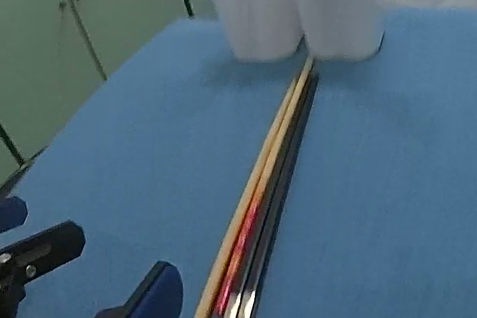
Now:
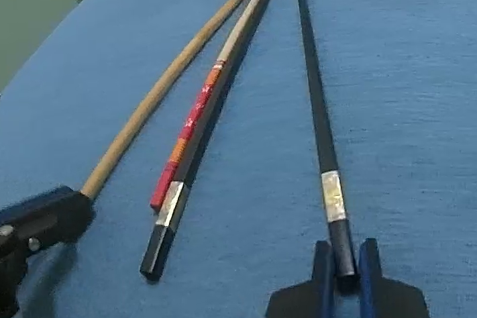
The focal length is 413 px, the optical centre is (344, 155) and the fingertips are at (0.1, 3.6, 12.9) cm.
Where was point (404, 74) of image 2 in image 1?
[418, 205]
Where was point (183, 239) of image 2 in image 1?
out of view
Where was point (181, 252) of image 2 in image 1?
out of view
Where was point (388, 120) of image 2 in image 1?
[409, 251]
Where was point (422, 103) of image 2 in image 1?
[437, 236]
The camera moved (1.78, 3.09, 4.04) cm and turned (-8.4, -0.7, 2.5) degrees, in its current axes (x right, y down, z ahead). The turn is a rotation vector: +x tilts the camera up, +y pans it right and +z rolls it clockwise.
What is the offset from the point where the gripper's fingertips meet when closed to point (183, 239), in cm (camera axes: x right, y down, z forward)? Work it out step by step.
In image 1: out of view, so can't triangulate
Estimated depth ≈ 15.1 cm
Right of the camera ≈ -6.3 cm
Down from the camera ≈ 3.3 cm
Offset = (right, down, depth) − fingertips = (-6.3, 3.3, 15.1) − (0.1, 3.6, 12.9) = (-6.4, -0.3, 2.2) cm
Is that point where the fingertips would close? no
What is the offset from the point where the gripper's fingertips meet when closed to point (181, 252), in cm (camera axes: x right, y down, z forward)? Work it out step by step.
In image 1: out of view, so can't triangulate
Estimated depth ≈ 14.7 cm
Right of the camera ≈ -6.3 cm
Down from the camera ≈ 3.8 cm
Offset = (right, down, depth) − fingertips = (-6.3, 3.8, 14.7) − (0.1, 3.6, 12.9) = (-6.4, 0.2, 1.8) cm
Is that point where the fingertips would close? no
